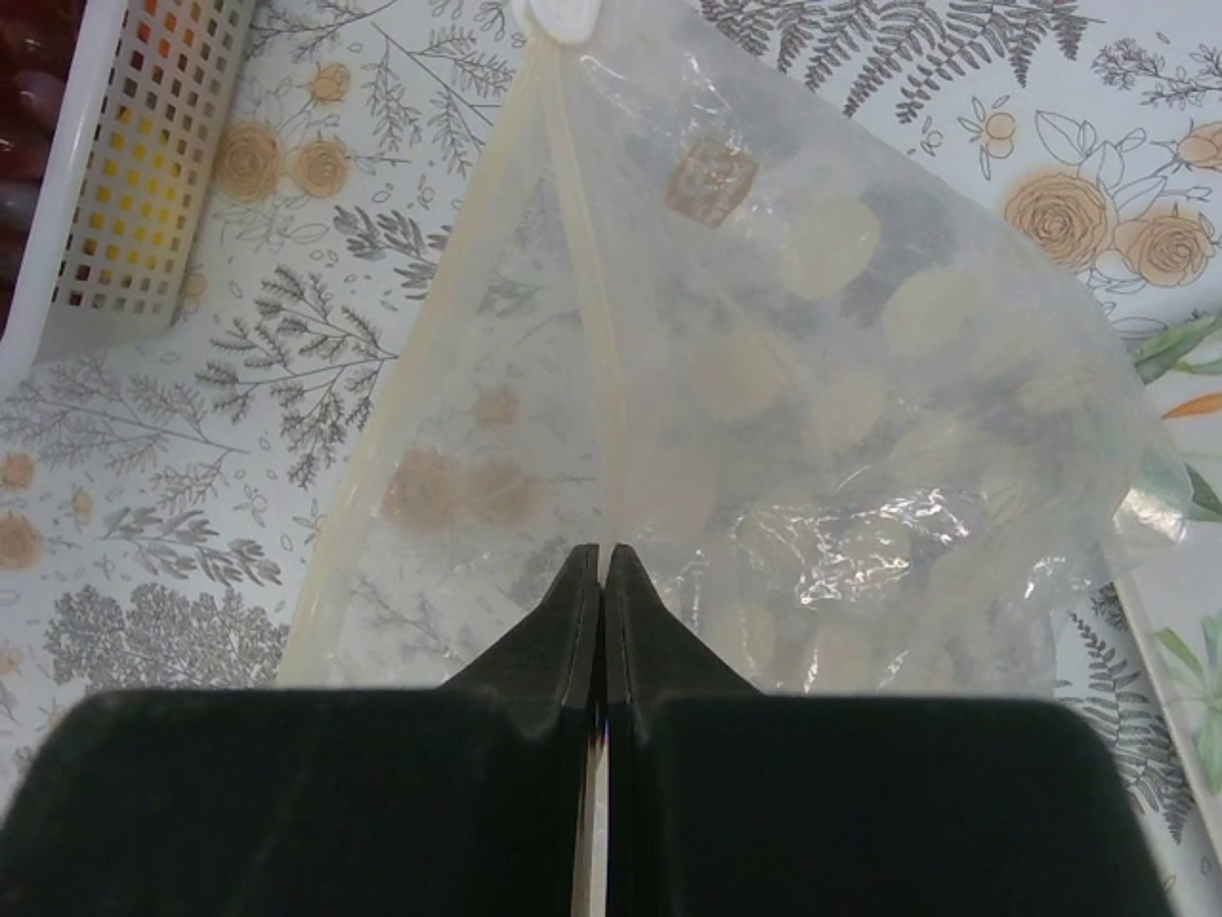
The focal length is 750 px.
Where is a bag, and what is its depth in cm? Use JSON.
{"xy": [722, 342], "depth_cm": 33.9}
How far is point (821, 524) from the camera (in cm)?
32.8
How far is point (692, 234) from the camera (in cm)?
34.0
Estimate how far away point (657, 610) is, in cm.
10.9
